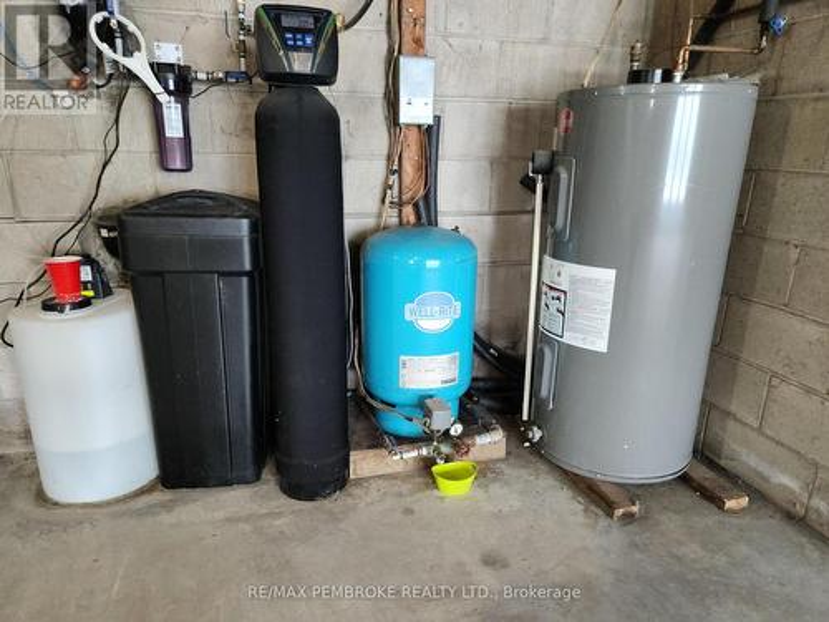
<question>To pick up the electrical junction box at <415, 90>, how wide is it across?</question>
<answer>0.11 m</answer>
<question>Quick check: the wooden plank on floor at <607, 496> wider than 0.034 m? Write 1 for yes and 0 for no.</question>
<answer>1</answer>
<question>How much distance separates the camera from the electrical junction box at <415, 90>?</question>
<answer>2.18 m</answer>
<question>camera to the white pvc pipe at <531, 304> distance pls</question>
<answer>2.16 m</answer>
<question>If you measured the white pvc pipe at <531, 304> with a tape, what would you get along its longest side?</question>
<answer>0.80 m</answer>
<question>Length of the electrical junction box at <415, 90> (longest side)?</question>
<answer>0.22 m</answer>
